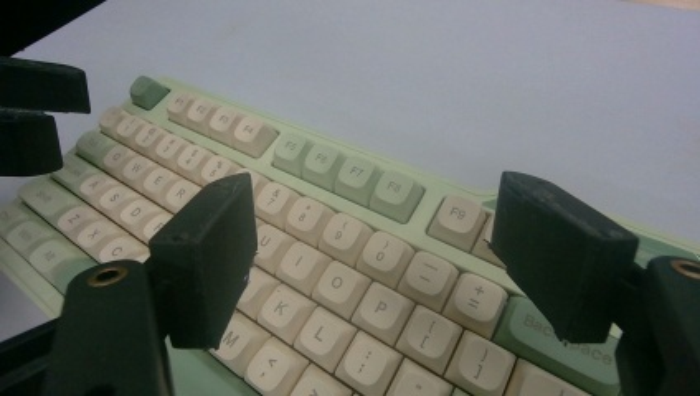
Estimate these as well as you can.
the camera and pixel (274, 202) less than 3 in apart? no
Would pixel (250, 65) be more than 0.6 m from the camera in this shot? no
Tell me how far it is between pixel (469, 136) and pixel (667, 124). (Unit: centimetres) 10.5 cm or so.
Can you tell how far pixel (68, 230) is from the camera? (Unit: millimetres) It's roughly 175 mm from the lens.
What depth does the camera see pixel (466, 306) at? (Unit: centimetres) 12.3 cm or so.
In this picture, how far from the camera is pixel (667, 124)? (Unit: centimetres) It's about 19.6 cm away.
